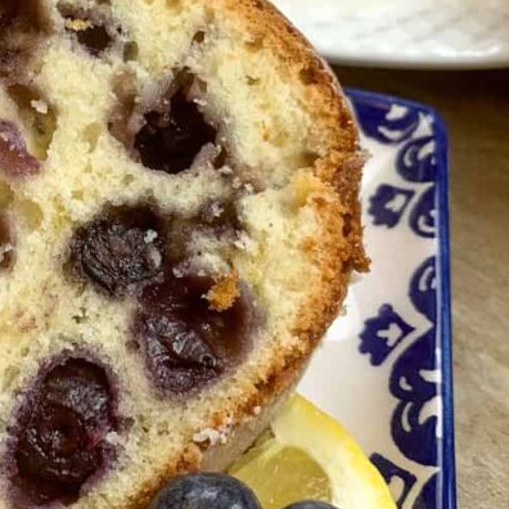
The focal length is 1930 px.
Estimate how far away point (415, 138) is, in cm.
30.9
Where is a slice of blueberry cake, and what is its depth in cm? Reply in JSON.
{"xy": [43, 234], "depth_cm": 25.8}
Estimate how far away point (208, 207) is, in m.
0.26
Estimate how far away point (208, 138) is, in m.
0.26
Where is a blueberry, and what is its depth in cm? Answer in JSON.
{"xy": [61, 433], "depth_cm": 24.9}
